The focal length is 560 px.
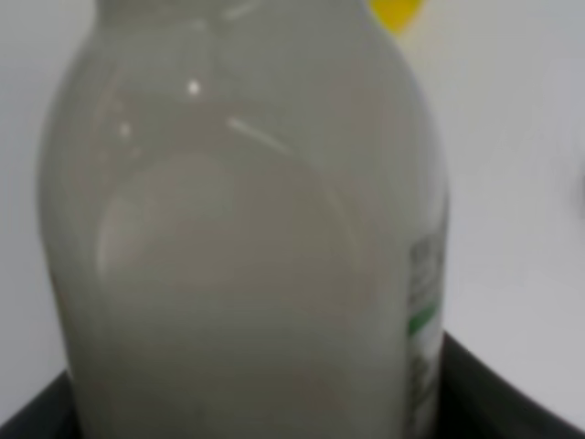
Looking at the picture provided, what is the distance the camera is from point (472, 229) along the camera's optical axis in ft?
1.132

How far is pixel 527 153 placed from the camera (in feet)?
1.157

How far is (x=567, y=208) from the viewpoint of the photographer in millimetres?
347

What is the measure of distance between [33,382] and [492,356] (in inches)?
10.61

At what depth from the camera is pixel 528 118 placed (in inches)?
14.02

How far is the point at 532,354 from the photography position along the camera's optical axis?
333mm

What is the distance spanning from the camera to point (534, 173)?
0.351 meters

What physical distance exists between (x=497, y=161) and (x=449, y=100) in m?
0.049

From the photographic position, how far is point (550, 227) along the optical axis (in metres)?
0.345

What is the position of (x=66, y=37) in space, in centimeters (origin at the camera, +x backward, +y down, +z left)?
(-34.7, -11.8, 14.2)

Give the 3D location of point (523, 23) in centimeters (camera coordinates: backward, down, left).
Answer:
(-36.7, -13.4, -14.6)

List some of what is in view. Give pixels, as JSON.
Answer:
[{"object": "bottle", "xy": [248, 257]}]

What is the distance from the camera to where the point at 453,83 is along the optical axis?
1.180ft

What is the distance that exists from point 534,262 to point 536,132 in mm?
82

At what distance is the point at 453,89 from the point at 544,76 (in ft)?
0.191
